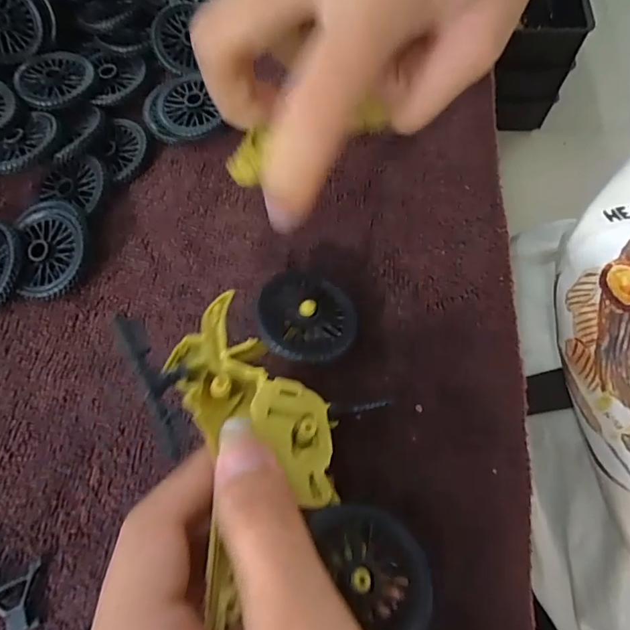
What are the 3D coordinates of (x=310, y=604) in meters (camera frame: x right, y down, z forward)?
(-0.001, 0.058, 0.099)

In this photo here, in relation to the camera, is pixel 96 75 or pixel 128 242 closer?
pixel 128 242

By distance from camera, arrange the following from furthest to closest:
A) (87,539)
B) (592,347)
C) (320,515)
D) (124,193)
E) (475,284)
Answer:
(592,347)
(124,193)
(475,284)
(87,539)
(320,515)

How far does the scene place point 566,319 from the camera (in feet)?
0.844

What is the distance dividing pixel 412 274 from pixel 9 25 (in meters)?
0.225

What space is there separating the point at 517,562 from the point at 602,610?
0.142 m

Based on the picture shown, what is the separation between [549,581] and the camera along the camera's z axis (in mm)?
281

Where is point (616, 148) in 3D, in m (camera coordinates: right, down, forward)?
(0.719, -0.396, 1.123)

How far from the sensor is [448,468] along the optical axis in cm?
16.7

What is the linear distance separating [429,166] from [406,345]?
0.281 feet

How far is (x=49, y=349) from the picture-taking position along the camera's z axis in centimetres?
19.2

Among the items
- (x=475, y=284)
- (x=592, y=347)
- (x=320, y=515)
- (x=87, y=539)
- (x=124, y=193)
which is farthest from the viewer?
(x=592, y=347)

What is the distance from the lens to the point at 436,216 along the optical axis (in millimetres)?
203

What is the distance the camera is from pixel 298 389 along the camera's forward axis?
157 millimetres

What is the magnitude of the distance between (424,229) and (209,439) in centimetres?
12.1

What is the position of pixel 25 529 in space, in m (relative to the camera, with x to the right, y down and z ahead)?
(-0.100, 0.074, 0.167)

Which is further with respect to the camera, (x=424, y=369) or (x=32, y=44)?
(x=32, y=44)

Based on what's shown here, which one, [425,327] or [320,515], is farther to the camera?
[425,327]

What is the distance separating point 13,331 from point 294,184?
5.49 inches

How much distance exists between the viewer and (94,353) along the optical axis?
0.190 meters

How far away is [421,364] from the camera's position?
0.593ft

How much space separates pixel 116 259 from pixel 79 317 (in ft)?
0.094

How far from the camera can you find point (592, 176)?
3.842ft
